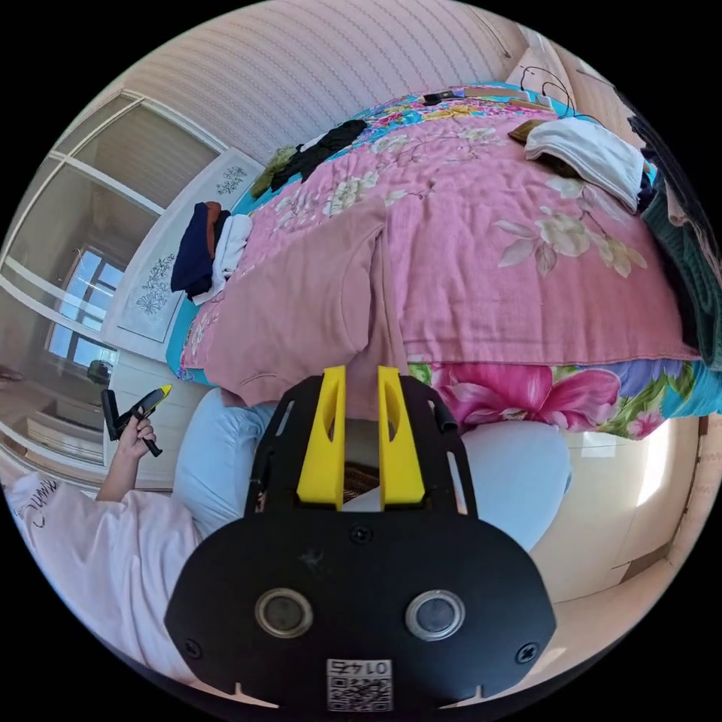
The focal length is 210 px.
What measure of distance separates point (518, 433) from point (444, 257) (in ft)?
0.694

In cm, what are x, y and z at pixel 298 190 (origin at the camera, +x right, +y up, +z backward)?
(-23.1, 64.1, -57.5)

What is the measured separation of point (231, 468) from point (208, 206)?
855 millimetres

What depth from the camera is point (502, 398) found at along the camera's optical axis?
0.190m

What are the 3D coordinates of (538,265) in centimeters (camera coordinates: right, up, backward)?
(19.2, 11.3, -16.5)

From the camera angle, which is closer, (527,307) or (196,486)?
(527,307)

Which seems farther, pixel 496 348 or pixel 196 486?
pixel 196 486

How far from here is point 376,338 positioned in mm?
242

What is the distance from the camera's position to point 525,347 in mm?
171

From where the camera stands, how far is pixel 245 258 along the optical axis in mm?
594

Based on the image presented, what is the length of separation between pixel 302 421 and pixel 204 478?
40.9 centimetres

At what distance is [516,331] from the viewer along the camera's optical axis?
0.571ft

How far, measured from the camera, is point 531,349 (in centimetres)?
16.8

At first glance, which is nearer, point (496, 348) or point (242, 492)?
point (496, 348)

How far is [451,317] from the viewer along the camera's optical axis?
20.6 centimetres

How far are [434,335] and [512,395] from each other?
10.3 centimetres

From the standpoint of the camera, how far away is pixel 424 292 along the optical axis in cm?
22.5

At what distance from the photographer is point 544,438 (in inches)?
6.33

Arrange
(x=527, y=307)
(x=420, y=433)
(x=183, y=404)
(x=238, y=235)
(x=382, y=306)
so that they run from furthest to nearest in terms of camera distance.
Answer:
1. (x=183, y=404)
2. (x=238, y=235)
3. (x=382, y=306)
4. (x=527, y=307)
5. (x=420, y=433)

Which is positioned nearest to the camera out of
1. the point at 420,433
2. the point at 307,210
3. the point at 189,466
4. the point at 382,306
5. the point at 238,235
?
the point at 420,433

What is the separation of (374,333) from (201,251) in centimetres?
73.2

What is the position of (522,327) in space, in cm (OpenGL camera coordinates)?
(15.7, 4.2, -17.1)
